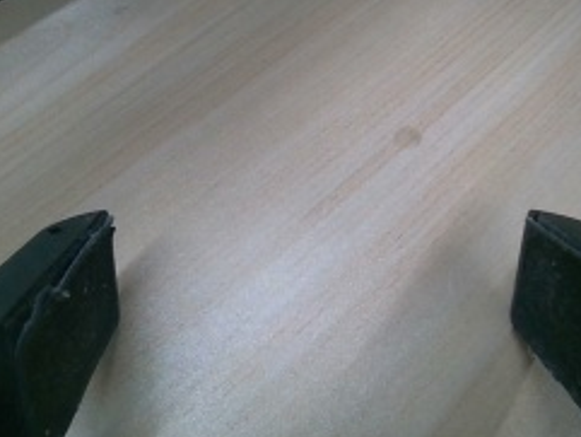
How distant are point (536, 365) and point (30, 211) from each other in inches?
4.26

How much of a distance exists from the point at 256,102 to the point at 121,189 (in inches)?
1.53

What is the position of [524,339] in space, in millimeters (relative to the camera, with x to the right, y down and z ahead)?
(44, 23, 102)

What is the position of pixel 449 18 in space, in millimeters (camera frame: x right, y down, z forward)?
(43, -55, 144)

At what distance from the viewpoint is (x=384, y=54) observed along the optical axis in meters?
0.14

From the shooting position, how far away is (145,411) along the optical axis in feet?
0.31

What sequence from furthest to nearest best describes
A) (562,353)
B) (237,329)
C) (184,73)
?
(184,73) → (237,329) → (562,353)

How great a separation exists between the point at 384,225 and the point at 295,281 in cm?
2.3

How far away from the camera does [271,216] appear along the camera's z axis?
0.11 m

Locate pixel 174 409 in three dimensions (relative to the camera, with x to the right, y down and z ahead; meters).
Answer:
(-0.021, 0.035, 0.095)

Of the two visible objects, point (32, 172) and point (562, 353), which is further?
point (32, 172)

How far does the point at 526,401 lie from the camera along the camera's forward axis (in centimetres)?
9.9

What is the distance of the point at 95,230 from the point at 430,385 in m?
0.07

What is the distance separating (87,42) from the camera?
0.440ft

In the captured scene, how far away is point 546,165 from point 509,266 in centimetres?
2.8

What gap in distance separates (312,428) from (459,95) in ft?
0.28

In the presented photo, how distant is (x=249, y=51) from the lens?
135 mm

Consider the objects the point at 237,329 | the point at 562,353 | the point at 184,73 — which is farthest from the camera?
the point at 184,73

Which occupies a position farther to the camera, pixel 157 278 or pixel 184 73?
pixel 184 73

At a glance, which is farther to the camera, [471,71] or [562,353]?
[471,71]

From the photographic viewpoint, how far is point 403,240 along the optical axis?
4.45 inches

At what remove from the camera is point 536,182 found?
0.396ft

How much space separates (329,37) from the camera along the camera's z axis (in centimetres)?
13.9
